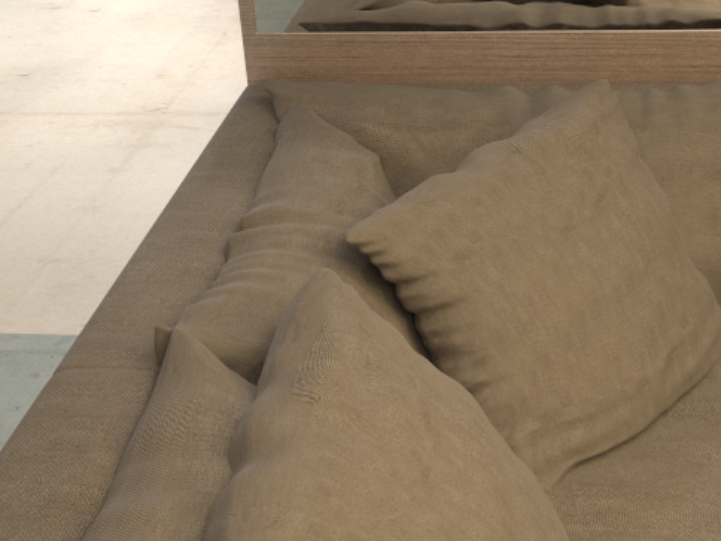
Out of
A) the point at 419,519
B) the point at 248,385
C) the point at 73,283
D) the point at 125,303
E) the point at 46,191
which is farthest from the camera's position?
the point at 46,191

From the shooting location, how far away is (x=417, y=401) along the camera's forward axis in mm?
1175

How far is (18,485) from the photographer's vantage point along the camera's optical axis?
3.78 ft

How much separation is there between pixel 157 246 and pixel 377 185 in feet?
0.92

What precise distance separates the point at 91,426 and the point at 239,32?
313 cm

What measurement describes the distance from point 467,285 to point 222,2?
3275 millimetres

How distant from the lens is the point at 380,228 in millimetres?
1415

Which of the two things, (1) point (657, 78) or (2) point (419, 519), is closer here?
(2) point (419, 519)

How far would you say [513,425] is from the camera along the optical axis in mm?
1434

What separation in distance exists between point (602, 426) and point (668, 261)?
231mm

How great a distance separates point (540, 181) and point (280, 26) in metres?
0.64

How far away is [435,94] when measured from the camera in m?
1.81

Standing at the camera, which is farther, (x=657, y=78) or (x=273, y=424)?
(x=657, y=78)

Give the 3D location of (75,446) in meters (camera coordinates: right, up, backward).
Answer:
(-0.25, -0.16, -1.19)

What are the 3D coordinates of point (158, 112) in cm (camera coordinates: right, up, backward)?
(-55, 43, -363)

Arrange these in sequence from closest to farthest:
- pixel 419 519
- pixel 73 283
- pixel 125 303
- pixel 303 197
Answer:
pixel 419 519 < pixel 125 303 < pixel 303 197 < pixel 73 283

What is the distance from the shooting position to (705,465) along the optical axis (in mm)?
1459

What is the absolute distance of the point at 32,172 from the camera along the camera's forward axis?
3.33 metres

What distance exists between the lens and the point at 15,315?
106 inches

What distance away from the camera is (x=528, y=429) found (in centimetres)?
143

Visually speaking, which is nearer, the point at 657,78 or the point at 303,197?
the point at 303,197

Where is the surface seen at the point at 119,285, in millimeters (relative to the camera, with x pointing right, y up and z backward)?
(-263, -16, -1459)

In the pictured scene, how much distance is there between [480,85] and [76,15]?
2.87m
